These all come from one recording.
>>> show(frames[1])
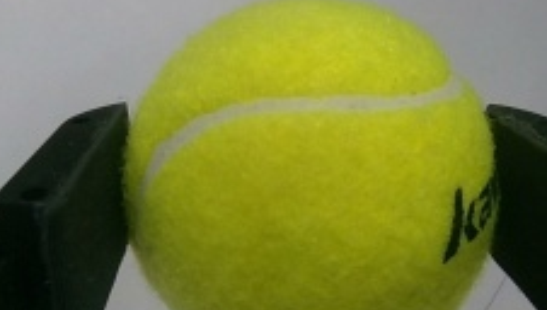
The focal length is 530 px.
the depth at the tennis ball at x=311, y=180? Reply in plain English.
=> Somewhere near 0.060 metres.
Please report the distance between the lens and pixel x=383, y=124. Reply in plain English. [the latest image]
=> About 0.062 metres.
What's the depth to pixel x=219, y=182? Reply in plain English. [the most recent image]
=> 0.063 metres, roughly.
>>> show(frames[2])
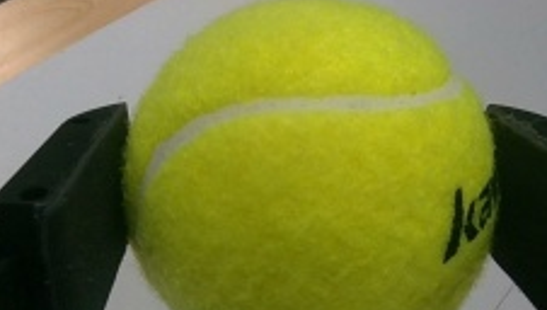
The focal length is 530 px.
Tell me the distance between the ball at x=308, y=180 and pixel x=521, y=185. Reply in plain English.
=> Roughly 0.051 metres in a straight line.
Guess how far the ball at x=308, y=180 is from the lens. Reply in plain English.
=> The depth is 0.061 metres.
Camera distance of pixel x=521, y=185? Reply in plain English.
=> Close to 0.092 metres.
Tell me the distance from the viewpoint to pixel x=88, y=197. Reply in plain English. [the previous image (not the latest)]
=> Around 0.081 metres.
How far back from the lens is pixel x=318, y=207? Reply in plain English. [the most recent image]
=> The depth is 0.061 metres.
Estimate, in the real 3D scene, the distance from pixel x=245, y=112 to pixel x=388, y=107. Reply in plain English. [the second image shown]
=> That's roughly 0.017 metres.
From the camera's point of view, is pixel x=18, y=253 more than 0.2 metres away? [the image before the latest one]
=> No
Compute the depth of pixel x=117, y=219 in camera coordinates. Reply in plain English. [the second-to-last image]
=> 0.093 metres, roughly.
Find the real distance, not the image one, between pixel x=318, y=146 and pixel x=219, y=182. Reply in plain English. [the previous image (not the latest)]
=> Close to 0.013 metres.
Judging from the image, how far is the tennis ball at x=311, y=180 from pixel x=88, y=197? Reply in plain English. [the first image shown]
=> The distance is about 0.039 metres.
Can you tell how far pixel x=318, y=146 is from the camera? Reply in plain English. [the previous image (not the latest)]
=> Roughly 0.060 metres.
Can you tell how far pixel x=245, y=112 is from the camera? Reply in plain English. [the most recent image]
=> Roughly 0.063 metres.
